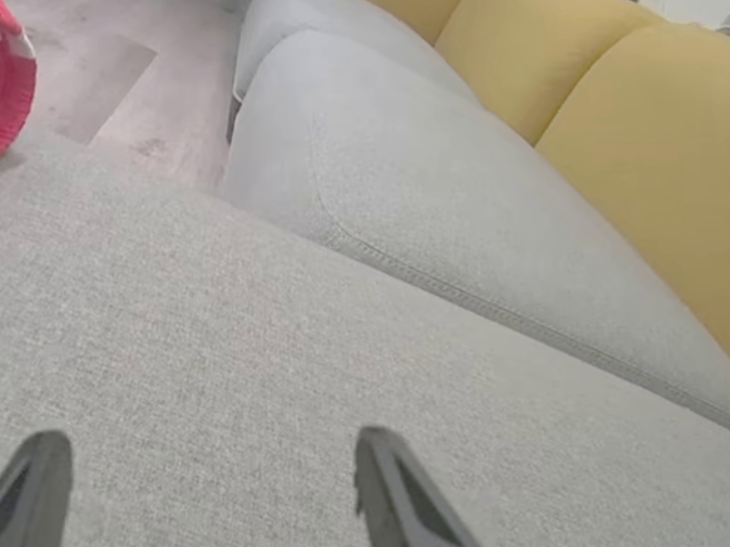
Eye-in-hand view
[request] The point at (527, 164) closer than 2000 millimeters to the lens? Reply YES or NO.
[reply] YES
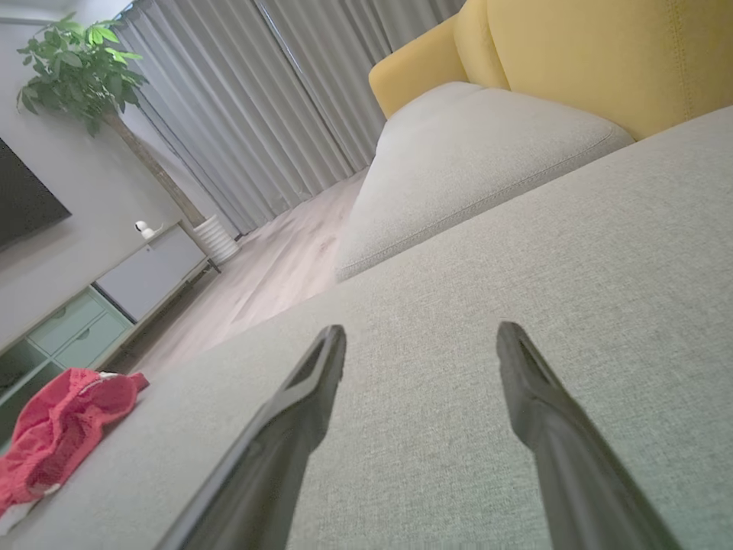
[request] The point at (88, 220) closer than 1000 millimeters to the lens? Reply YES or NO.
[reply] NO
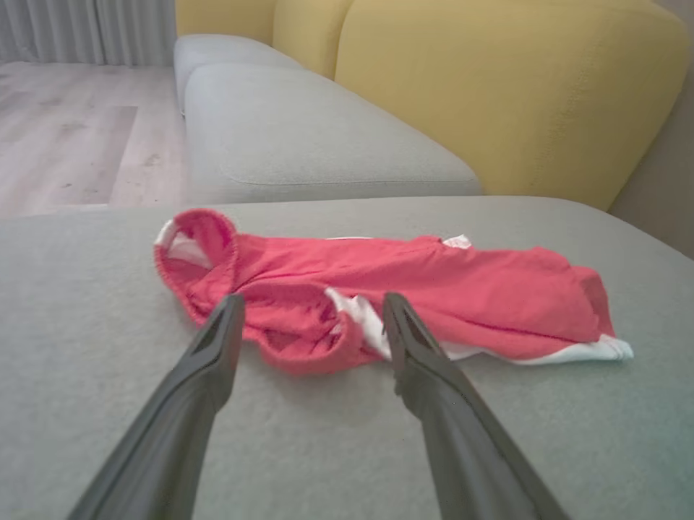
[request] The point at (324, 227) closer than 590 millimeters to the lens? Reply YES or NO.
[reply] YES
